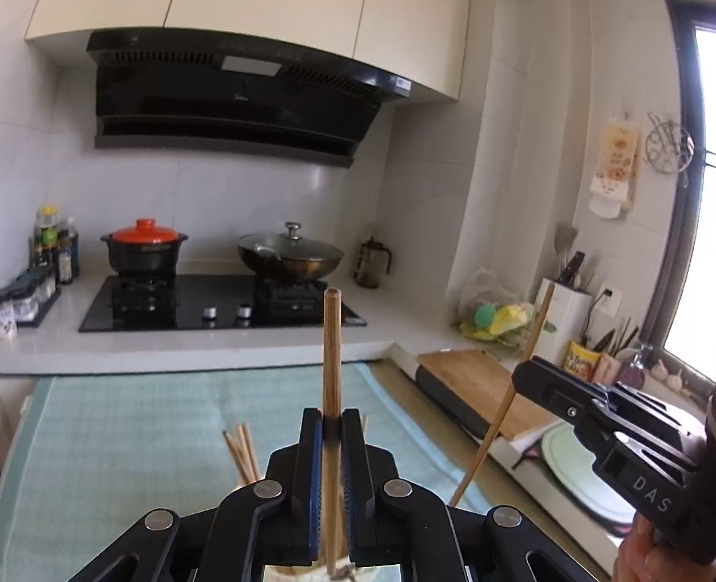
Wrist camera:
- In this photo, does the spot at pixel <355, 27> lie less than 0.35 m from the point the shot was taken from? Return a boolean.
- false
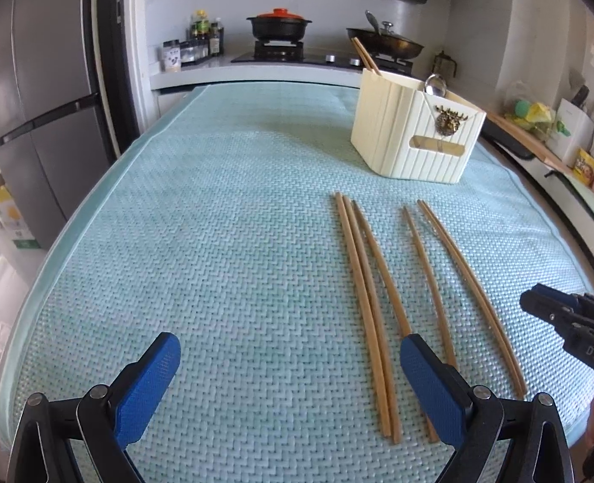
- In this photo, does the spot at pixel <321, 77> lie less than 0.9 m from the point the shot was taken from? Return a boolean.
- true
